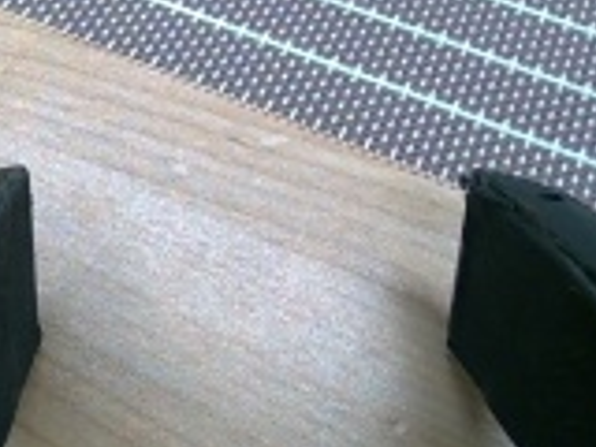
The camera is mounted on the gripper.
distance camera point column 132, row 281
I need it in inches. 4.3
What's the as-the-crow-flies distance from point column 437, row 184 to point column 16, row 385 (inches)? 2.6
How far back from the lens is point column 262, row 214 (inches)? 4.6
what is distance of point column 419, row 445 to the camera
I need it in inches. 4.1
